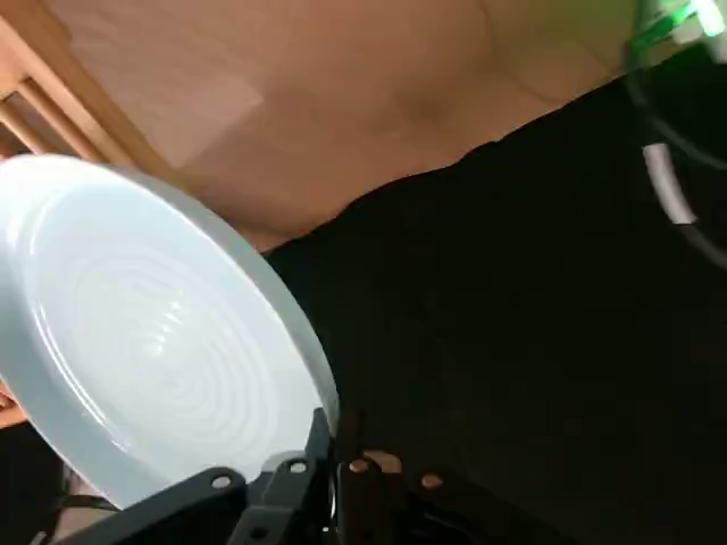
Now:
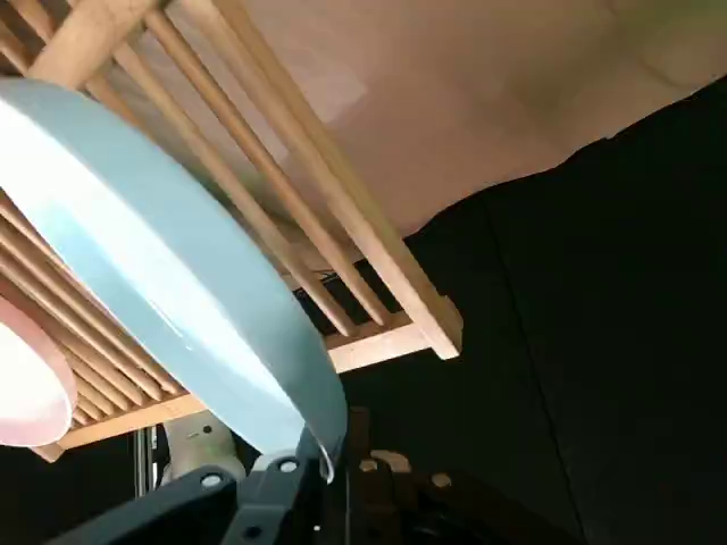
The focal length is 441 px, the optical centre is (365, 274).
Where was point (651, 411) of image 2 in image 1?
[524, 382]
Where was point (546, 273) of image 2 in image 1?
[443, 261]
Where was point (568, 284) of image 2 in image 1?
[461, 272]
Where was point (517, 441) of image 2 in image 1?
[416, 411]
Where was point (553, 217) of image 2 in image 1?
[450, 211]
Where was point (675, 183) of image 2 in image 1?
[549, 184]
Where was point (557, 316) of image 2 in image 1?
[451, 300]
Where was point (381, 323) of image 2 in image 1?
moved
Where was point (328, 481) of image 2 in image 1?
moved
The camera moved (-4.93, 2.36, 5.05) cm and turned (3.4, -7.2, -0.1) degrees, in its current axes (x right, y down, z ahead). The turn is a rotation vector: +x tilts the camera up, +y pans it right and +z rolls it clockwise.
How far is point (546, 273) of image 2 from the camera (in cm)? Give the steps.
Same point in image 1: (443, 261)
Lens distortion: small
With the camera's turn undone = (443, 261) rotated by (-3.4, 7.2, 0.1) degrees = (502, 287)
Disparity in x = 502 - 546 = -44 px
Pixels from centre = 502 - 365 = 137 px
Depth = (focal length × move right - pixels from centre × move ahead) / disparity = (441 × (-4.93) - 137 × 5.05) / (-44) = (-2174.13 - 691.85) / (-44) = -2865.98 / (-44) = 65.1 cm
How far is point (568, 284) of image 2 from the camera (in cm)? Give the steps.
Same point in image 1: (461, 272)
Lens distortion: small
With the camera's turn undone = (461, 272) rotated by (-3.4, 7.2, 0.1) degrees = (521, 299)
Disparity in x = 521 - 568 = -47 px
Pixels from centre = 521 - 365 = 156 px
Depth = (focal length × move right - pixels from centre × move ahead) / disparity = (441 × (-4.93) - 156 × 5.05) / (-47) = (-2174.13 - 787.8) / (-47) = -2961.93 / (-47) = 63.0 cm
